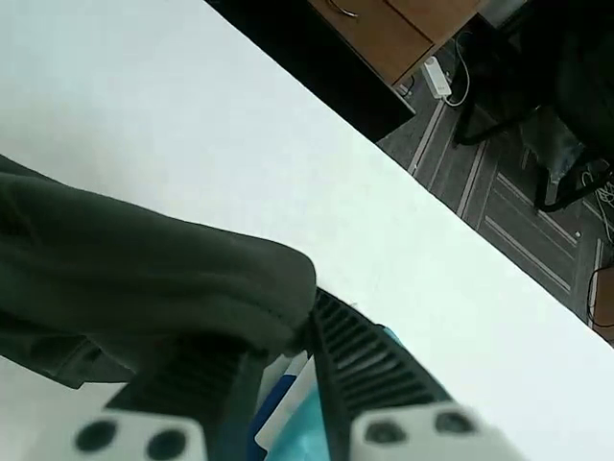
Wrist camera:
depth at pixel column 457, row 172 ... 151.2cm.
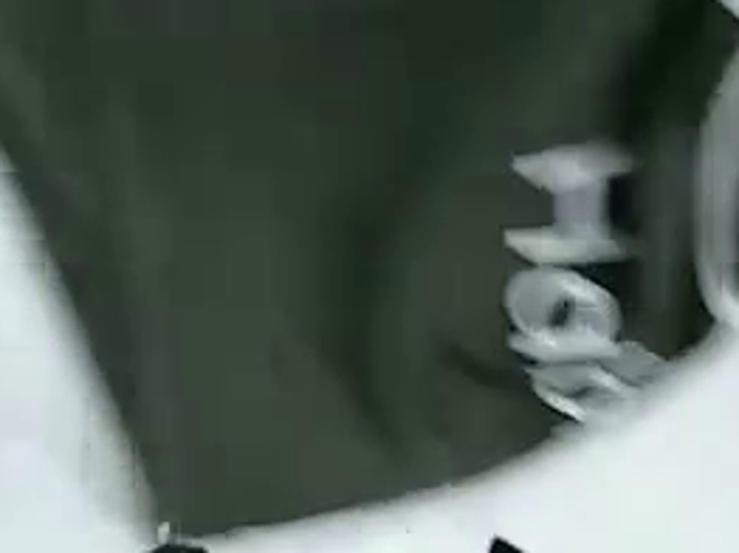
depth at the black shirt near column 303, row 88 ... 21.0cm.
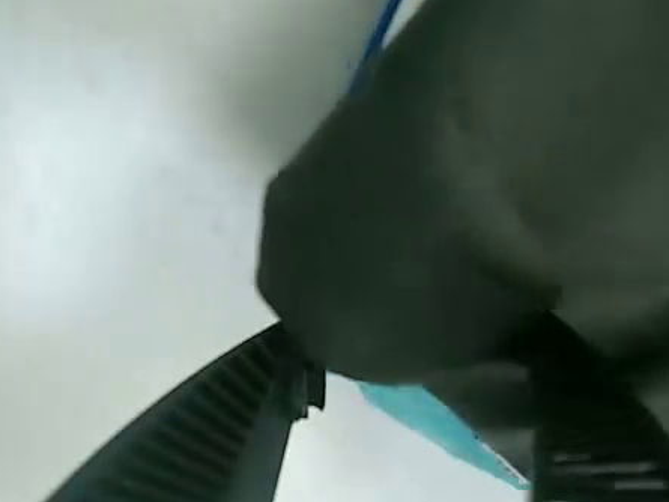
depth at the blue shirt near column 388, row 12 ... 16.9cm.
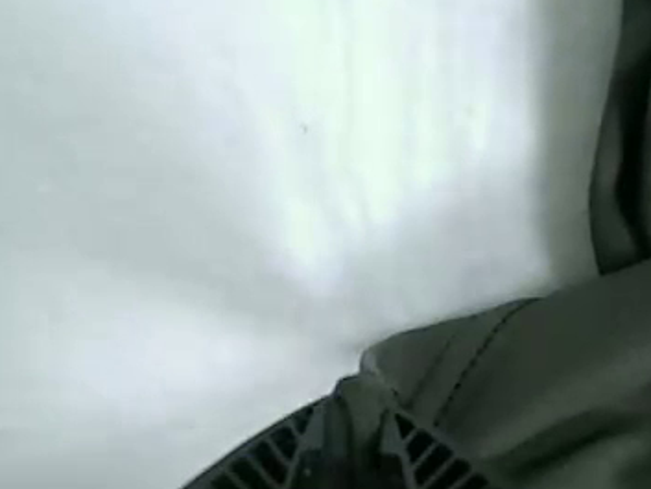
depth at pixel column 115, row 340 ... 15.7cm.
